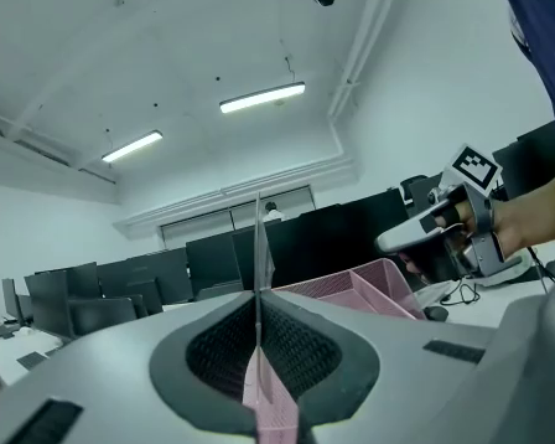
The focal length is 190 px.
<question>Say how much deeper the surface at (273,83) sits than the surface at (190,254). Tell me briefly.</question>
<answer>Around 5.0 feet, I think.</answer>
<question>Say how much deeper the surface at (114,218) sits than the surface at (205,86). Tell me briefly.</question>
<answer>Around 3.0 feet, I think.</answer>
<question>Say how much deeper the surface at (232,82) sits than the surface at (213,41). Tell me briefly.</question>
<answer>Around 2.4 feet, I think.</answer>
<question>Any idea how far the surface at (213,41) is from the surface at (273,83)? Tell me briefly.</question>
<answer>Roughly 3.9 feet.</answer>
